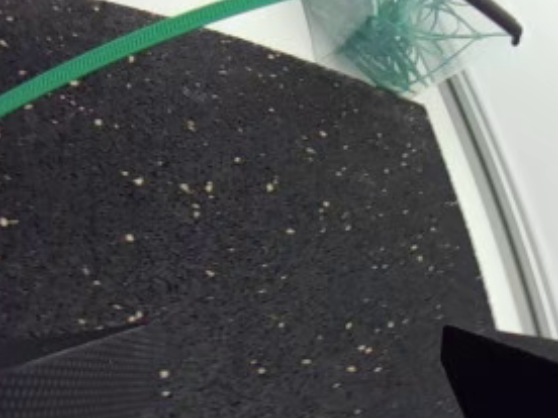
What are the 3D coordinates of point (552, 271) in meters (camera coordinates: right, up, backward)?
(0.339, -0.078, -0.495)

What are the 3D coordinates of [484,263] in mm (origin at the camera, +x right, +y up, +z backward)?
(233, -62, -485)

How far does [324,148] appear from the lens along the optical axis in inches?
15.61

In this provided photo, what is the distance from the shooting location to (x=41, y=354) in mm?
67

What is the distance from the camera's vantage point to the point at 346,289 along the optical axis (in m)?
0.337

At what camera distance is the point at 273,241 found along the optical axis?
0.321 meters

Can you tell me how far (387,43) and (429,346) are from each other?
30.0 centimetres

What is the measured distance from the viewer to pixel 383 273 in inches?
14.45

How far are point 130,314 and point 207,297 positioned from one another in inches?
1.97

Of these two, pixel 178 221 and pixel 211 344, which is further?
pixel 178 221

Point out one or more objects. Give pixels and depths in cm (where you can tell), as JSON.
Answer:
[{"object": "bin", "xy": [387, 7], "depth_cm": 39.5}, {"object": "tie", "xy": [148, 35]}]

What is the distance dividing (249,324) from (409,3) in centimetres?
32.1

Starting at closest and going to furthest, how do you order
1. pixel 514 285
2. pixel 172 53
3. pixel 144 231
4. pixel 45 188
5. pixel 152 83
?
pixel 45 188 → pixel 144 231 → pixel 152 83 → pixel 172 53 → pixel 514 285

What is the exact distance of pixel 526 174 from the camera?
1.784 ft

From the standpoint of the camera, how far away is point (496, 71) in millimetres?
595

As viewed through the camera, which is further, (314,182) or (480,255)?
(480,255)

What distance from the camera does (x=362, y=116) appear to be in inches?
17.79

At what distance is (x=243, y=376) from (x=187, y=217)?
0.106 m
